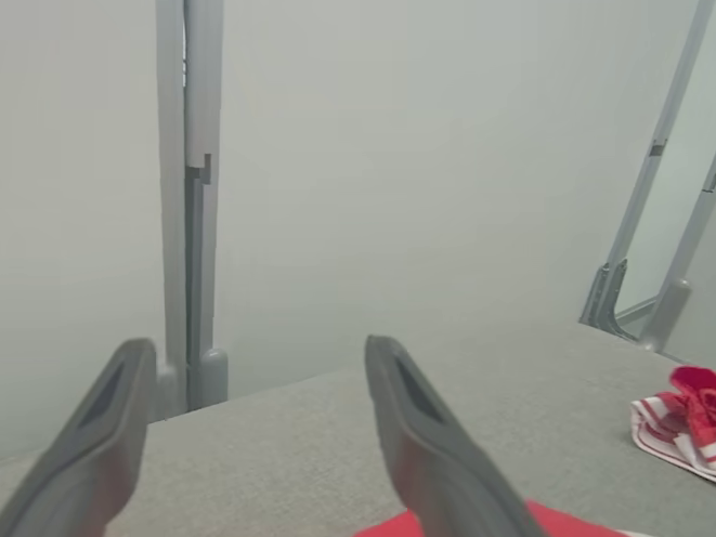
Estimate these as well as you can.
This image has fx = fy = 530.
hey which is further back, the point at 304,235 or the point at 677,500 point at 304,235
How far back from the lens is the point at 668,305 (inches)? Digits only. 44.8
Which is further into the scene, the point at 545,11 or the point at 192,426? point at 545,11
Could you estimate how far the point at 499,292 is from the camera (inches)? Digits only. 40.5
